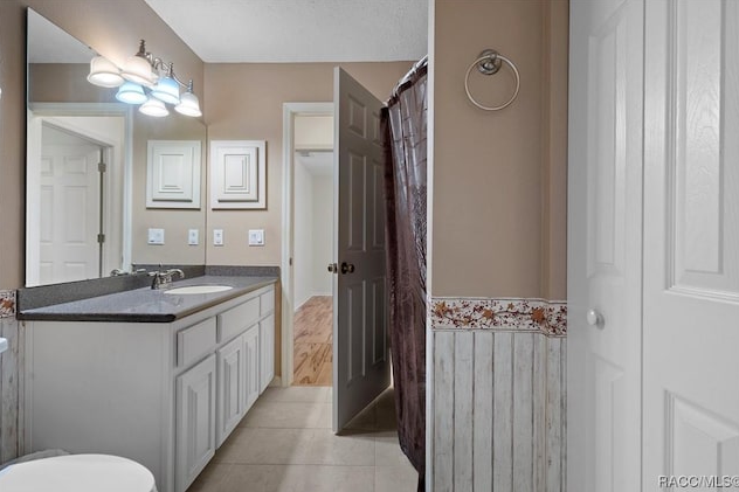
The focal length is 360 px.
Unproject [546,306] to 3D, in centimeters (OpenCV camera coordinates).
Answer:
(56, 19, 115)

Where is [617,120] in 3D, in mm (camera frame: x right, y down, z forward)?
(616, -310, 897)

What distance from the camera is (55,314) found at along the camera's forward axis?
4.39ft

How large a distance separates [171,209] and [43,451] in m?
1.45

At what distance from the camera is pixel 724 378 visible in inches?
24.7

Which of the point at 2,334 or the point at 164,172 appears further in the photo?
the point at 164,172

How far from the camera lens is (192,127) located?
2.56 metres

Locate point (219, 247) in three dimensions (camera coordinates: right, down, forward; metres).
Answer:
(-1.13, 0.01, 2.73)

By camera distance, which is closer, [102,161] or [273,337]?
[102,161]

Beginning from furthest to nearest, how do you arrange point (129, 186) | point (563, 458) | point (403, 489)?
point (129, 186) → point (403, 489) → point (563, 458)

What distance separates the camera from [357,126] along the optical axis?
7.26 ft

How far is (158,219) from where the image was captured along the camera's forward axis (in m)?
2.26

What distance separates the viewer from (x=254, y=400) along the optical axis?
2210mm

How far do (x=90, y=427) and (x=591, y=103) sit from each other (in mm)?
1993

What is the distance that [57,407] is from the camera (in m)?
1.35

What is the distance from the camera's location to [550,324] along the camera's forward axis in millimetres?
1135

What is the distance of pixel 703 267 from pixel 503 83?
0.76 m

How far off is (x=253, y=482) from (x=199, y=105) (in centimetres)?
240

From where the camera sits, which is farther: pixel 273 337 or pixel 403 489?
pixel 273 337

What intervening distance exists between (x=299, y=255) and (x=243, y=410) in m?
3.79

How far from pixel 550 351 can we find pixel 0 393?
190 centimetres

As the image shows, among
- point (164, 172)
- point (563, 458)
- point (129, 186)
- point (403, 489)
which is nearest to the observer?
point (563, 458)

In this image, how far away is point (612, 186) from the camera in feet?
3.01
